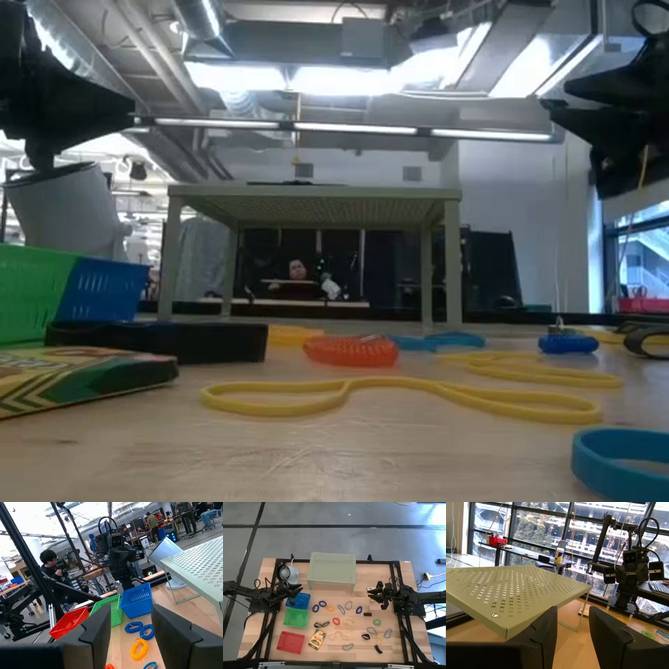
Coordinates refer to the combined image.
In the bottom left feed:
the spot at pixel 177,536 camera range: 4.64 metres.
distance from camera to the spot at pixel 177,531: 4.63 metres.
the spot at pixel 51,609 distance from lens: 0.75 metres.
